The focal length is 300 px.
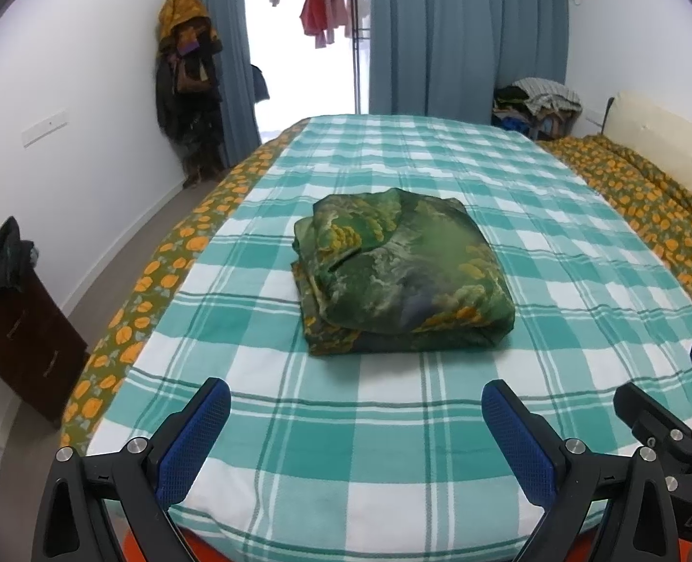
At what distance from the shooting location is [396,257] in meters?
0.319

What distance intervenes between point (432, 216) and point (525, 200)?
0.490m

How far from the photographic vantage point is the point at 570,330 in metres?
0.342

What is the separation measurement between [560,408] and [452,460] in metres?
0.146

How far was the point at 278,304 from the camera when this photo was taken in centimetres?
40.6

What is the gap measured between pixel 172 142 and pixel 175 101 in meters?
0.518

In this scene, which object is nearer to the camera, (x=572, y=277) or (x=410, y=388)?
(x=410, y=388)

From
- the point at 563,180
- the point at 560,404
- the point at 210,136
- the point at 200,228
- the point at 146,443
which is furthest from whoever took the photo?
the point at 210,136

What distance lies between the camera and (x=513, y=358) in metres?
0.317

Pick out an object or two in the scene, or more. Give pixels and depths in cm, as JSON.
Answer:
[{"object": "teal-and-white checked blanket", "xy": [454, 435], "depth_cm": 25.4}, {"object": "large garment", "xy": [400, 270], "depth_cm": 30.9}]

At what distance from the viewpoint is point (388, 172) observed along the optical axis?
0.790 metres

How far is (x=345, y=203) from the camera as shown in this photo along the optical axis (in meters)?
0.361

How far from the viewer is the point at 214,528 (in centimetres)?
18.0

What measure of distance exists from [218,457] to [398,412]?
0.189 metres

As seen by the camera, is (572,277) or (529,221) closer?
(572,277)

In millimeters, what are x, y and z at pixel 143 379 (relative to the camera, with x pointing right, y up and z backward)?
(-264, -122, -309)

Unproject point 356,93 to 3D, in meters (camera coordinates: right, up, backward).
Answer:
(0.076, 1.614, -2.222)

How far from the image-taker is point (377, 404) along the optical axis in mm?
288
